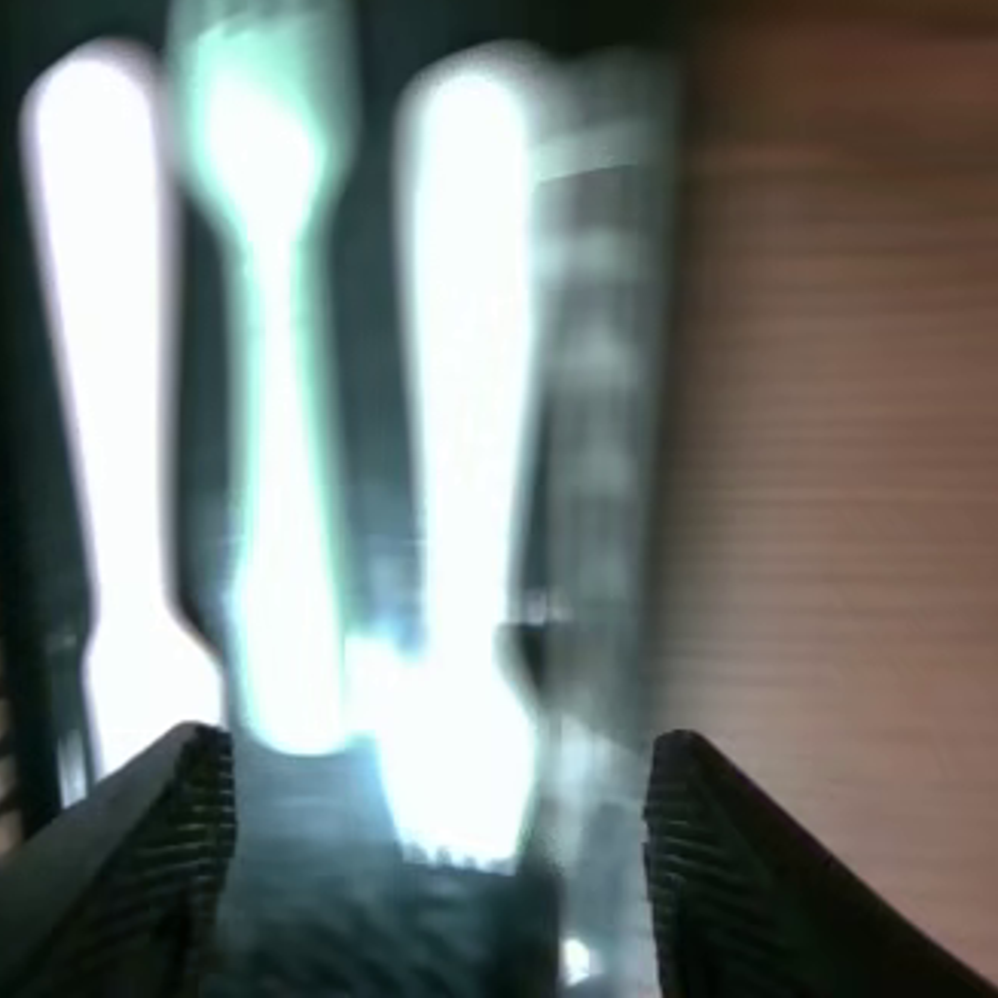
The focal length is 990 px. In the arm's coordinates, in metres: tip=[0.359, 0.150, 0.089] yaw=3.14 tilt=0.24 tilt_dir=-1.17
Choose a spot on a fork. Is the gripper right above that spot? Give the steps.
Fork: at (263, 62)
Going straight down, the gripper lands at: (483, 536)
Error right in the picture ≈ -0.040 m
Error up in the picture ≈ 0.083 m
Picture right, in the arm's axes = (cos(yaw), sin(yaw)) = (cos(3.14), sin(3.14)) = (-1.000, 0.002)
Picture up, in the arm's axes = (-sin(yaw), cos(yaw)) = (-0.002, -1.000)
Move = error right × picture right + error up × picture up = -0.040 × (-1.000, 0.002) + 0.083 × (-0.002, -1.000) = (0.040, -0.083) m
Target = tip + move = (0.359, 0.150) + (0.040, -0.083) = (0.399, 0.067) m
Distance to move = √(0.040² + (-0.083)²) = 0.092 m
Lined up (within 0.02 m)? 0.092 ≥ 0.02, so no
